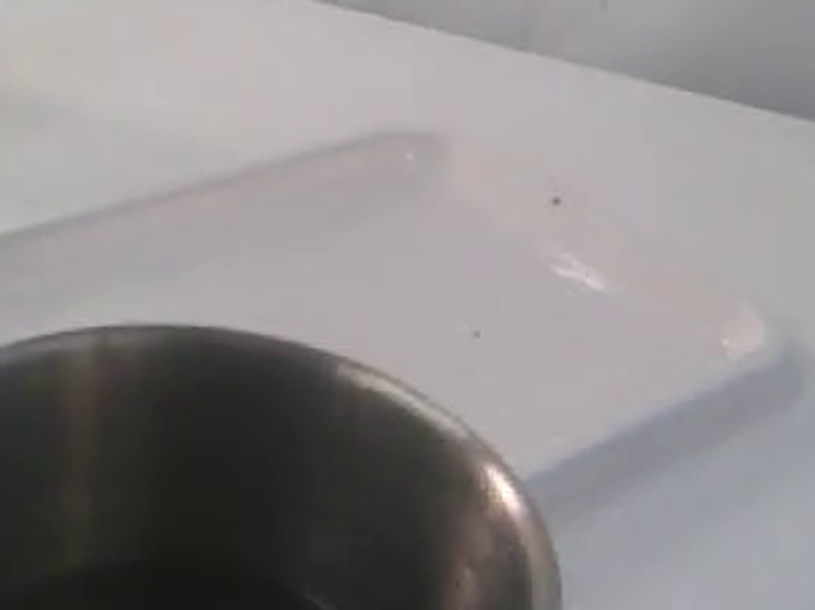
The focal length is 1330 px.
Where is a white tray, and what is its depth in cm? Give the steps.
Pixel: (422, 257)
Opposite edges: (52, 222), (773, 361)
Size in the image = sqrt((773 - 52)^2 + (361 - 222)^2) = 734 px
Actual size ≈ 25.3 cm
Depth = focal length * actual size / size in the image = 1330 * 25.3 / 734 = 45.8 cm
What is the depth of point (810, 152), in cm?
59.9
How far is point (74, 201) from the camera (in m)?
0.512
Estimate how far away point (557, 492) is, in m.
0.377
